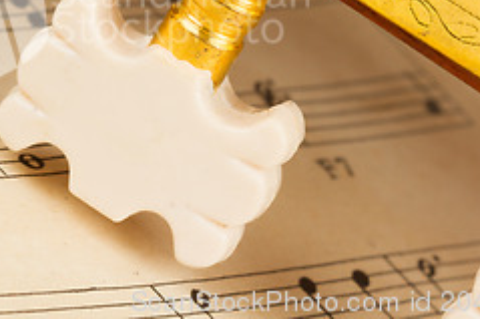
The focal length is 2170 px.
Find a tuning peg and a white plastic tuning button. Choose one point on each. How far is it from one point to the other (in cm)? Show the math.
Tuning peg: at (187, 61), depth ≈ 15.9 cm
White plastic tuning button: at (145, 127), depth ≈ 16.0 cm
Offset across the image ≈ 0.6 cm
Depth offset = 16.0 − 15.9 = 0.1 cm
Straight-line distance = √(offset across the image² + depth offset²) = √(0.6² + 0.1²) = 0.6 cm
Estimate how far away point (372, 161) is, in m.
0.18
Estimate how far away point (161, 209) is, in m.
0.16
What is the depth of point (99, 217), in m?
0.16
